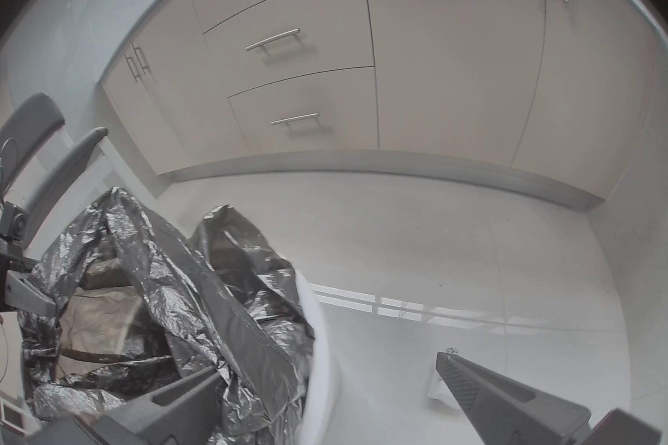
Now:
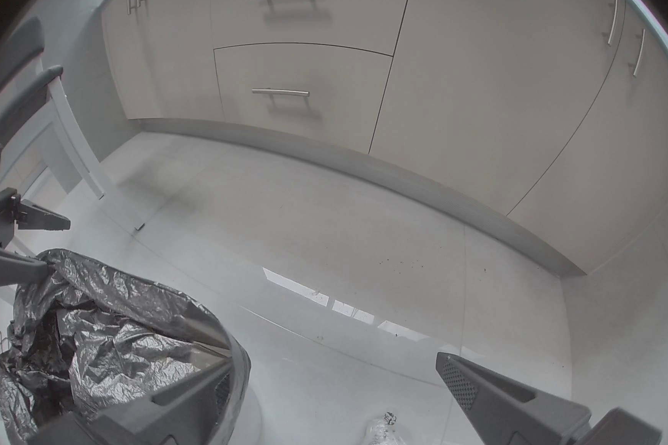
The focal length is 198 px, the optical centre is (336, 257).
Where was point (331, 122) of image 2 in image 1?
[342, 132]
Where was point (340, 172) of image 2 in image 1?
[359, 172]
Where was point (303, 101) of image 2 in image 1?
[314, 121]
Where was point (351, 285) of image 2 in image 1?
[392, 254]
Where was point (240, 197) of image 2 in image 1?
[282, 211]
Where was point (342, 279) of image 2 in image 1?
[384, 251]
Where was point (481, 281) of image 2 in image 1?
[506, 230]
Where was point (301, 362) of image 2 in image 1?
[365, 322]
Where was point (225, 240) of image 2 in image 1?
[280, 245]
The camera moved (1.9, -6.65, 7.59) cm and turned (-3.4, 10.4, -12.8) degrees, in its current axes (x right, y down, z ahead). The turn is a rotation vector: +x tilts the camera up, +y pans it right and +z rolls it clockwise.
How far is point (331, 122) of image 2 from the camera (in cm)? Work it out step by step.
Same point in image 1: (342, 132)
Lens distortion: too large to triangulate
Depth by eye ≈ 40.4 cm
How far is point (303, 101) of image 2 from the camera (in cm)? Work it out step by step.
Same point in image 1: (314, 121)
Lens distortion: too large to triangulate
Depth by eye ≈ 37.8 cm
